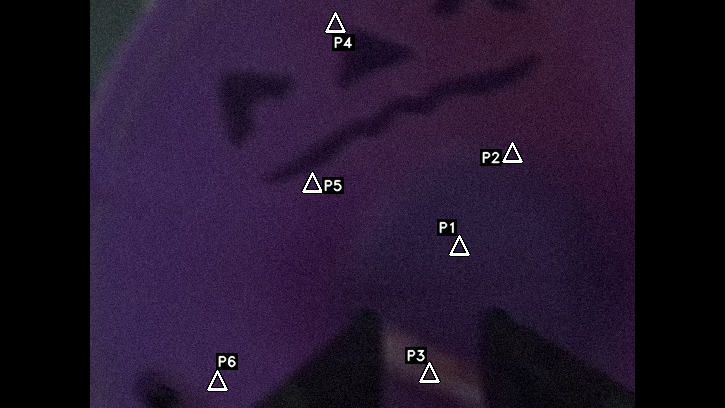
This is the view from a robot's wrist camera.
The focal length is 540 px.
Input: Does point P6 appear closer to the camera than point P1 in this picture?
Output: yes
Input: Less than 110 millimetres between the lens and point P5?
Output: no
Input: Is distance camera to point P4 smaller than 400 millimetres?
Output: yes
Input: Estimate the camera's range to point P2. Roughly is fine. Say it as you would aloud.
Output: two hundred eighteen millimetres
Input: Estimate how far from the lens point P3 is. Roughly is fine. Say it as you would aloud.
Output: two hundred fourteen millimetres
